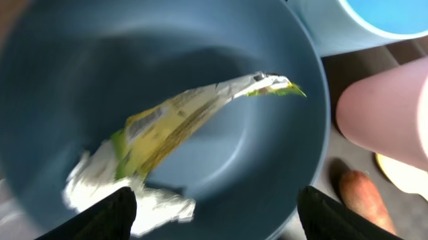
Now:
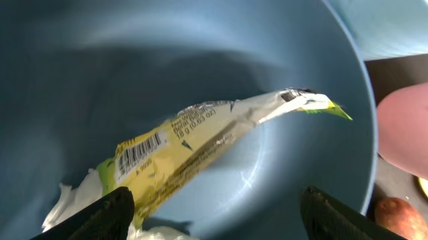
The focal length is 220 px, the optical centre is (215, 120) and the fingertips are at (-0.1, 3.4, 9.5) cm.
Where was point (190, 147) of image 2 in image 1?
[184, 115]
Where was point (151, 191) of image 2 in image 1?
[155, 148]
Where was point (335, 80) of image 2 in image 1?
[298, 68]
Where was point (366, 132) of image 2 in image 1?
[320, 109]
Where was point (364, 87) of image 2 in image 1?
[318, 72]
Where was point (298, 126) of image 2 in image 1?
[273, 107]
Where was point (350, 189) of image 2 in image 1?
[308, 161]
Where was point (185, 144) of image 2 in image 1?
[180, 113]
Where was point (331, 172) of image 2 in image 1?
[296, 144]
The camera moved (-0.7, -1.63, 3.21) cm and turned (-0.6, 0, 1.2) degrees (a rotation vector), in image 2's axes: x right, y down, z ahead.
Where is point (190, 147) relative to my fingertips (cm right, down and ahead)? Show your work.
In image 1: (184, 115)
Lens distortion: small
Corrected for the turn = (184, 115) rotated by (0.6, 0, -1.2) degrees = (184, 113)
Shift in y = 113 - 147 = -34 px
Pixels from centre = 113 - 120 = -7 px
Depth = (focal length * move down - pixels from centre * move ahead) / shift = (220 * (-1.63) - (-7) * 3.21) / (-34) = (-358.6 - (-22.47)) / (-34) = -336.13 / (-34) = 9.9 cm
Right of the camera = (x - centre x) * depth / focal length = (190 - 215) * 9.9 / 220 = -1.1 cm
Down from the camera = (y - centre y) * depth / focal length = (147 - 120) * 9.9 / 220 = 1.2 cm
Offset = (right, down, depth) - fingertips = (-1.1, 1.2, 9.9) - (-0.1, 3.4, 9.5) = (-1.0, -2.2, 0.4) cm
Would closing now pinch that exact spot? maybe
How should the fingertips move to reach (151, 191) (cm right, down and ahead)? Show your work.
In image 1: (155, 148)
Lens distortion: small
Corrected for the turn = (155, 148) rotated by (0.6, 0, -1.2) degrees = (156, 147)
Shift in y = 147 - 191 = -44 px
Pixels from centre = 147 - 120 = 27 px
Depth = (focal length * move down - pixels from centre * move ahead) / shift = (220 * (-1.63) - 27 * 3.21) / (-44) = (-358.6 - 86.67) / (-44) = -445.27 / (-44) = 10.1 cm
Right of the camera = (x - centre x) * depth / focal length = (151 - 215) * 10.1 / 220 = -2.9 cm
Down from the camera = (y - centre y) * depth / focal length = (191 - 120) * 10.1 / 220 = 3.3 cm
Offset = (right, down, depth) - fingertips = (-2.9, 3.3, 10.1) - (-0.1, 3.4, 9.5) = (-2.8, -0.1, 0.6) cm
Would closing now pinch that exact spot? maybe
